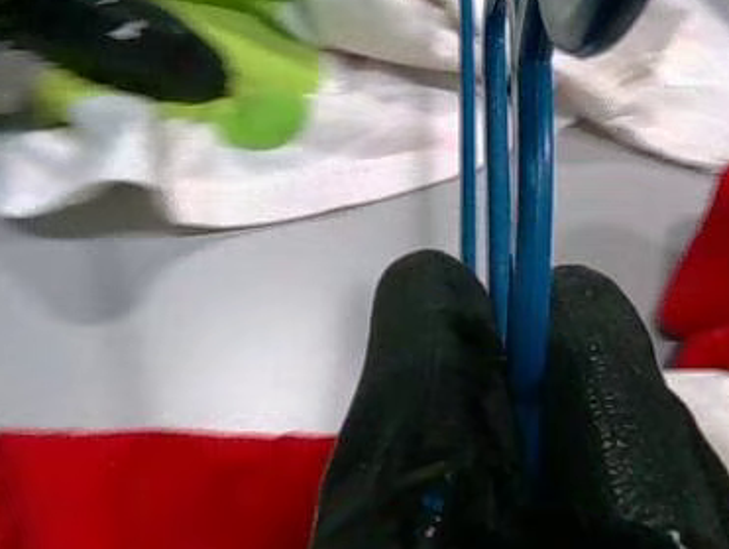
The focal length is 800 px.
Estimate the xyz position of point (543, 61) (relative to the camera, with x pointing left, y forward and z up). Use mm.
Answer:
(-16, 70, 19)

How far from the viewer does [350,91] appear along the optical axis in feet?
1.074

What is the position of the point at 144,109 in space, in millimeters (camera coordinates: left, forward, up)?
(70, 256, 52)

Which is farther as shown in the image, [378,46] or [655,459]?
[378,46]

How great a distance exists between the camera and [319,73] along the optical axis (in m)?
0.330

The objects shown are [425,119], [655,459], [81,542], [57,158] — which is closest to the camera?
[655,459]

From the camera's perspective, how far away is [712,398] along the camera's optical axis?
0.154m

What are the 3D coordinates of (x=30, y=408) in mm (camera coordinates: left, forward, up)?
(80, 200, -32)

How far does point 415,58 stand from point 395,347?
283 mm

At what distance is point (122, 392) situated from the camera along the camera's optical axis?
20.8 cm

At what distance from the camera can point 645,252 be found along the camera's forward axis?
0.294m

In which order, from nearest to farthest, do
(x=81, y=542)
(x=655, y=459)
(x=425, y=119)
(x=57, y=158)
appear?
(x=655, y=459) < (x=81, y=542) < (x=57, y=158) < (x=425, y=119)

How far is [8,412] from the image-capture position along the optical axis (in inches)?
7.79

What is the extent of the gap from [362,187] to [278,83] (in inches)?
2.24

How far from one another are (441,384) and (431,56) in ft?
0.945

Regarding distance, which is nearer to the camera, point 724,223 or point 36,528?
point 36,528

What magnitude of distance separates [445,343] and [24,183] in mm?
201

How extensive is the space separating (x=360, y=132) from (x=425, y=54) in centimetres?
5.3

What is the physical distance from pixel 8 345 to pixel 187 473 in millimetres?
65

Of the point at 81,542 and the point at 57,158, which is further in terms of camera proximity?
the point at 57,158

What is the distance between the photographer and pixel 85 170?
9.36 inches

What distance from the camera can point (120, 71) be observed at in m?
0.254

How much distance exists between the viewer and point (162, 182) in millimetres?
259
